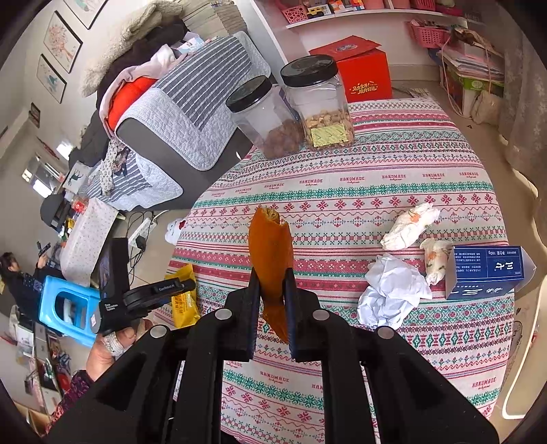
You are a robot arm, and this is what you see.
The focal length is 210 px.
Depth reading at the surface at 237,271? approx. 0.331 m
How much distance separates the camera from the surface at 351,79? approx. 0.620 m
Is the surface at 355,239 at a shallower depth than the surface at 167,202? Yes or no? yes
Which one is farther, camera-wise: the surface at 327,259 or the surface at 139,109? the surface at 139,109
Camera distance of the surface at 95,191? approx. 1.030 m
